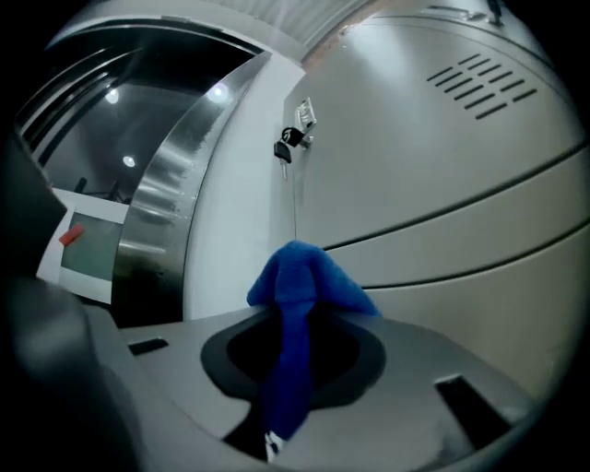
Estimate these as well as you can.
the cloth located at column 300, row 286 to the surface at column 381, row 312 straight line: 2.1in.
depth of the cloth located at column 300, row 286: 3.5in.
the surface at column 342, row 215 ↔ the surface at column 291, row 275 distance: 2.2in.
